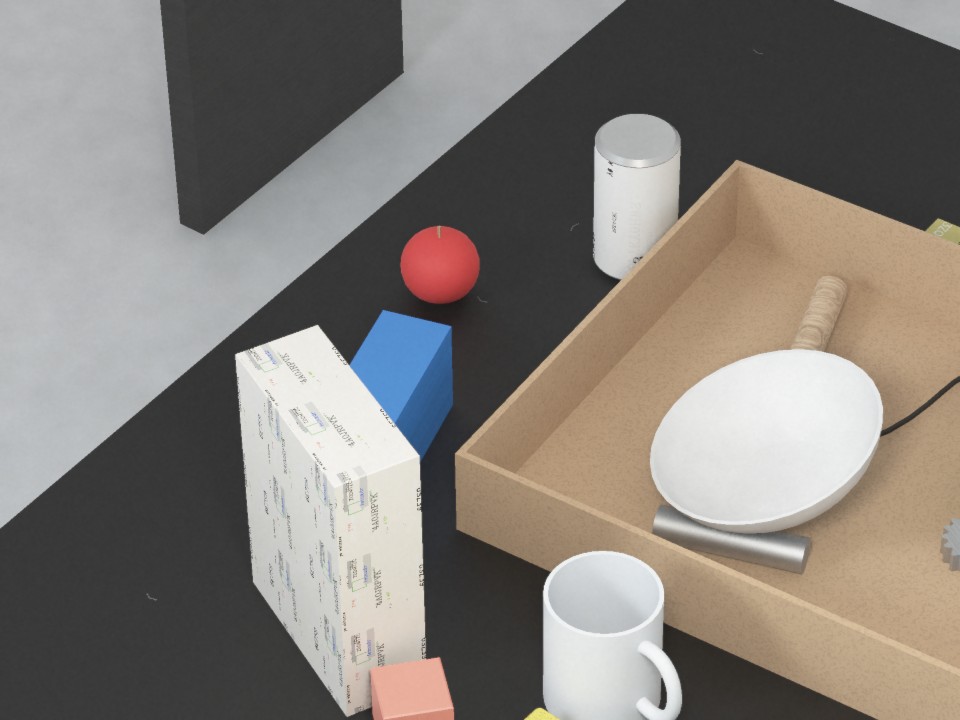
Q1. What's the camera's distance to the mug at pixel (606, 641)?
A. 4.7 metres
B. 2.2 metres
C. 1.1 metres
D. 0.5 metres
A1. B

Q2. Is the can at pixel (633, 189) nearer to the camera than the box at pixel (331, 513), or the other way round?
A. the box
B. the can
A2. A

Q3. how far away is the bowl at pixel (768, 441) from the camera in this shot
A. 2.5 metres
B. 1.4 metres
A3. A

Q4. What's the depth of the spot at pixel (225, 229) in this frame?
A. 4.2 metres
B. 5.9 metres
A4. A

Q5. is the camera less than 3 metres away from the spot at pixel (417, 701)
A. Yes
B. No
A5. A

Q6. Next, the distance between the box at pixel (331, 513) and the mug at pixel (606, 641).
A. 0.4 metres
B. 1.3 metres
C. 0.7 metres
D. 0.2 metres
A6. D

Q7. Quick one: depth of the spot at pixel (644, 185)?
A. 2.6 metres
B. 1.2 metres
C. 0.6 metres
A7. A

Q8. Would you say the spot at pixel (770, 458) lies more than 1 metre from where the camera is?
A. No
B. Yes
A8. B

